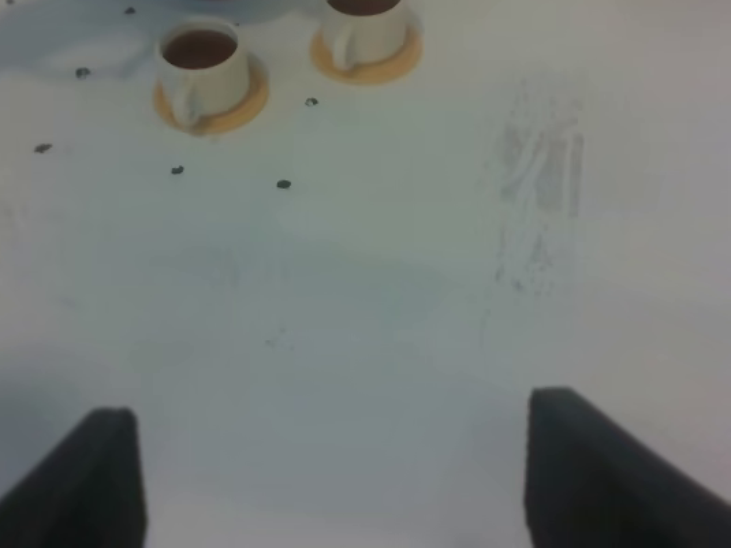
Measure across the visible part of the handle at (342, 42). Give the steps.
Actual span: about 2.8 cm
Opposite edges: (342, 26), (342, 70)
Span in the image = 70 - 26 = 44 px
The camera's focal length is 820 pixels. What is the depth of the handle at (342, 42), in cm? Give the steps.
Depth = focal length * actual span / span in the image = 820 * 2.8 / 44 = 52.2 cm
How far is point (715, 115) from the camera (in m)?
0.493
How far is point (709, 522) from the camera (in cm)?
9.4
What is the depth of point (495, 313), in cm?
41.2
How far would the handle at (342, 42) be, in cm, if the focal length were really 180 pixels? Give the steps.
Depth = focal length * actual span / span in the image = 180 * 2.8 / 44 = 11.5 cm
